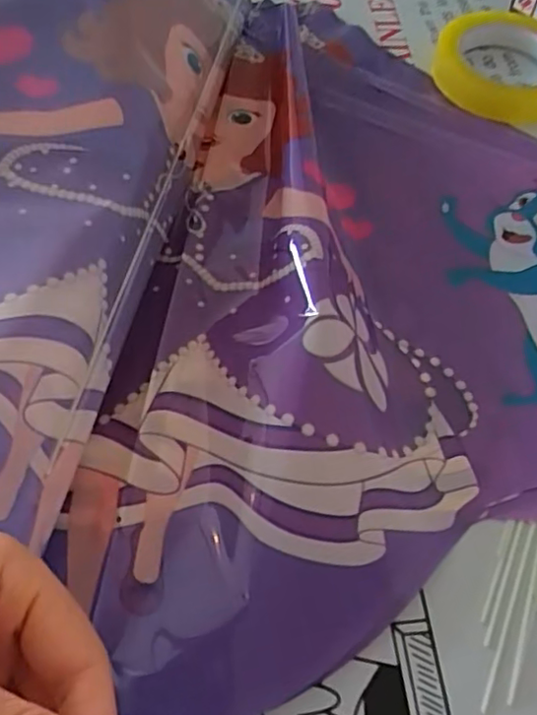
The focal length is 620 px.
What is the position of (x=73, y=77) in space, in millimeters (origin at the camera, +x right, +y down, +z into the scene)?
(-117, -168, 368)

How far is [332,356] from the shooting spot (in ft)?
1.053

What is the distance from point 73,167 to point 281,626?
0.263m

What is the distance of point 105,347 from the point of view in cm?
32.4

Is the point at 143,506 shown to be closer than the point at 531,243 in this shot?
Yes

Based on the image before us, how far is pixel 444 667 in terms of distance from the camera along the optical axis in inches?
11.07

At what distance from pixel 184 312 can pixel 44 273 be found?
0.088 metres

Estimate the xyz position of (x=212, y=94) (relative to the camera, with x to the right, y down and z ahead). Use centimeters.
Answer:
(-4.1, -19.0, 44.4)

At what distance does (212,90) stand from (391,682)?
0.388 m

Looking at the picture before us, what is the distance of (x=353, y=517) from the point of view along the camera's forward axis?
294mm

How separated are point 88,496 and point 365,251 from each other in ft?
0.735

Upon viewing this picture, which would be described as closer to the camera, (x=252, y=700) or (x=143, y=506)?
(x=252, y=700)

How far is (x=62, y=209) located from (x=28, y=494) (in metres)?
0.153

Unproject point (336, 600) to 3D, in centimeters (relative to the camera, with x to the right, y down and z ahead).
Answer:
(3.0, 10.8, 28.1)

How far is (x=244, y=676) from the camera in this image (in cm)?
26.9

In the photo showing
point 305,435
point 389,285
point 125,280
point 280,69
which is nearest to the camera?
point 305,435

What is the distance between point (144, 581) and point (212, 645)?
0.141 feet

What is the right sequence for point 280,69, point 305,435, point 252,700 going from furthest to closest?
point 280,69
point 305,435
point 252,700

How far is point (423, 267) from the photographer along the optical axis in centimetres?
39.8

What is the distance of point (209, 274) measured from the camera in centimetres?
38.2

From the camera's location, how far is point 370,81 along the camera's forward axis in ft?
1.574

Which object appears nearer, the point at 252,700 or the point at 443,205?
the point at 252,700

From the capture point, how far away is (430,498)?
31.8 cm
